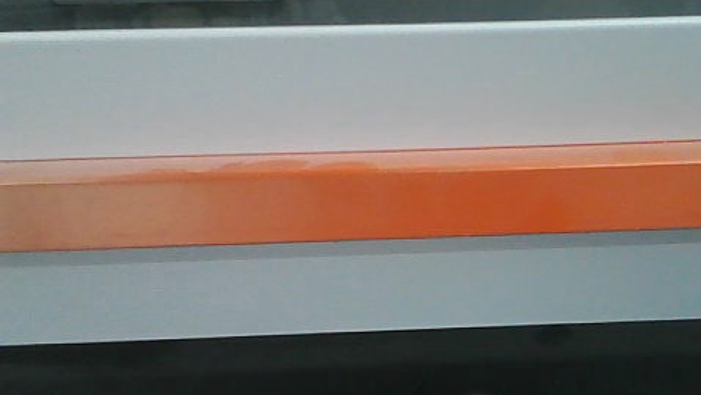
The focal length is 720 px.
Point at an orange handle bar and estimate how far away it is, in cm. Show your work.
Location: (470, 196)
Edges: (467, 150), (470, 235)
Apparent size = sqrt((470 - 467)^2 + (235 - 150)^2) = 85 px
True size: about 2.7 cm
Distance from the camera = focal length * true size / apparent size = 720 * 2.7 / 85 = 22.9 cm
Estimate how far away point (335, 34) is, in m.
0.21
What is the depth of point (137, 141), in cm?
21.7
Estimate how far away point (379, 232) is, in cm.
21.1
